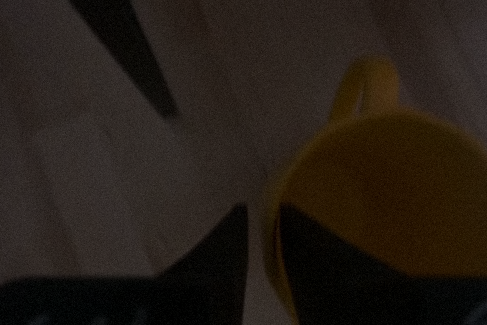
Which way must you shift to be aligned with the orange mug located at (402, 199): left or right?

Right

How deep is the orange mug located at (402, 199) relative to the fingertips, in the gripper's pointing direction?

1.4 inches

